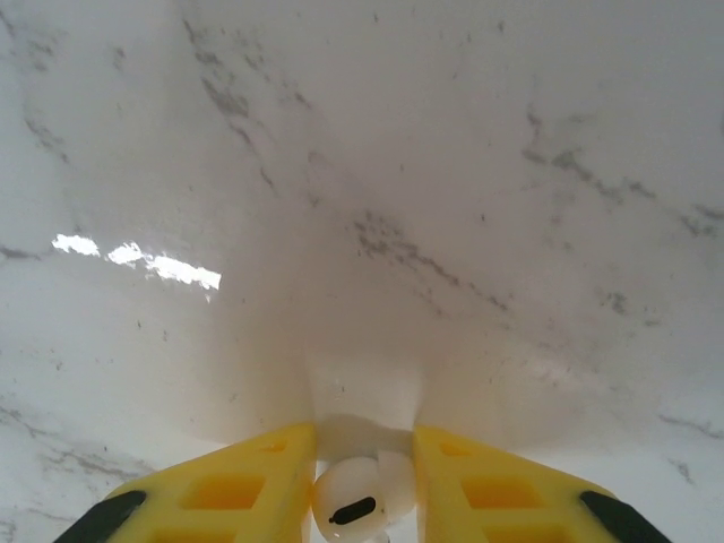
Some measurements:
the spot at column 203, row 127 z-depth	64mm
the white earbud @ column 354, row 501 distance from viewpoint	83mm
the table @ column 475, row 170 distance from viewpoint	67mm
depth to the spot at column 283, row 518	62mm
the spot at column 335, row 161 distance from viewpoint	66mm
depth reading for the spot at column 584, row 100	62mm
